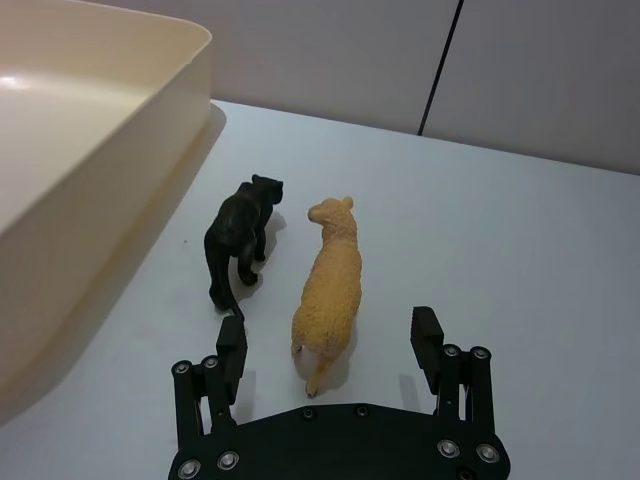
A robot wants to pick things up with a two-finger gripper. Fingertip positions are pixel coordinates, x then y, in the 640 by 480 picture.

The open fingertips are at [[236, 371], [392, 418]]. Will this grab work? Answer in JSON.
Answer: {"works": false, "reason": "slips"}

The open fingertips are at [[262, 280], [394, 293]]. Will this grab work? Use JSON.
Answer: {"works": true}

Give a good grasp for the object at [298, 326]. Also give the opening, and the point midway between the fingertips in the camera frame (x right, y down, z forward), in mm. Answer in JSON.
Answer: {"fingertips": [[281, 287], [376, 300]], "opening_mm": 48, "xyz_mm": [5, 27, 200]}

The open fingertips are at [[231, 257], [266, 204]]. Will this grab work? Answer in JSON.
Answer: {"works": false, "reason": "too_narrow"}

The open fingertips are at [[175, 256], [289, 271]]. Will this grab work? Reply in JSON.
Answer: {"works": true}

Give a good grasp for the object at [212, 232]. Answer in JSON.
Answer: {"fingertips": [[210, 218], [291, 239]]}

